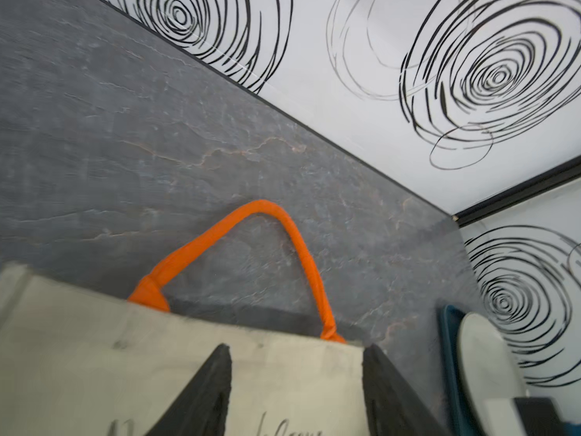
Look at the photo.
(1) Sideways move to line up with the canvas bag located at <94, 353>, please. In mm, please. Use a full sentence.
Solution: The side-to-side move that centers the gripper on the canvas bag located at <94, 353> is 136 millimeters to the left.
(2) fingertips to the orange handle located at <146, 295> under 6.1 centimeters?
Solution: nope
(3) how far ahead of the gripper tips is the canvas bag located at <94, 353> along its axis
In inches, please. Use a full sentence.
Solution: The canvas bag located at <94, 353> lies ahead of the gripper tips, along the gripper axis, by 2.0 inches.
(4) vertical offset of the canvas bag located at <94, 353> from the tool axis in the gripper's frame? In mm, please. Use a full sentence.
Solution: The up/down move of the end effector in its own frame that lines it up with the canvas bag located at <94, 353> is 74 millimeters down.
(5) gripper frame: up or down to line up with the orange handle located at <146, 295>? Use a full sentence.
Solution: For pointing at the orange handle located at <146, 295>, the required vertical shift in gripper coordinates is down.
